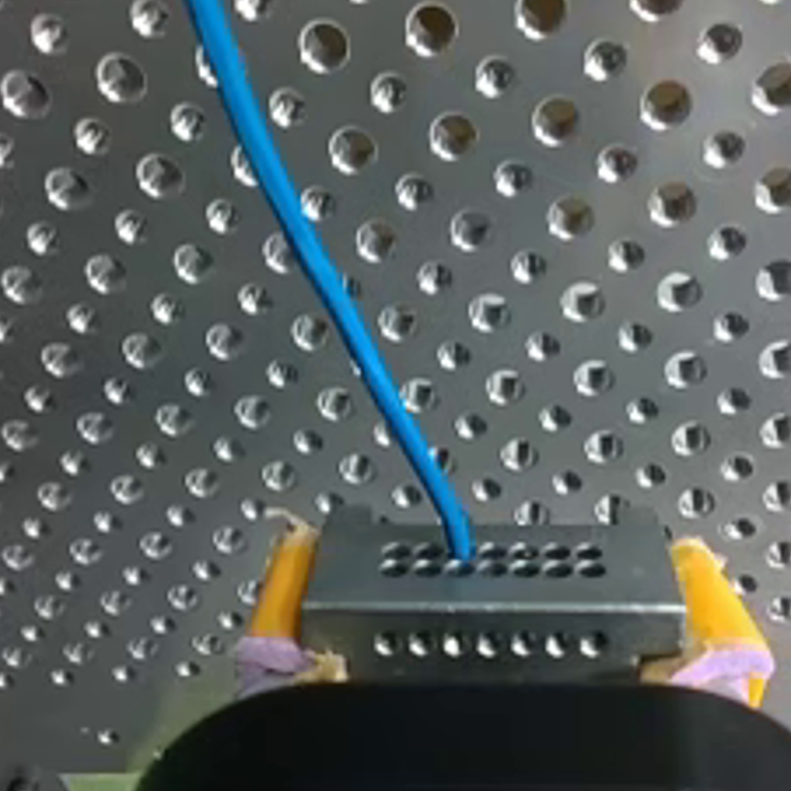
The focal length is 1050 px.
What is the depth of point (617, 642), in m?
0.112
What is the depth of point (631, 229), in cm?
21.1
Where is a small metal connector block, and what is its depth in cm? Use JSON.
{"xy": [561, 607], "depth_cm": 11.1}
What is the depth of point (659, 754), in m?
0.078
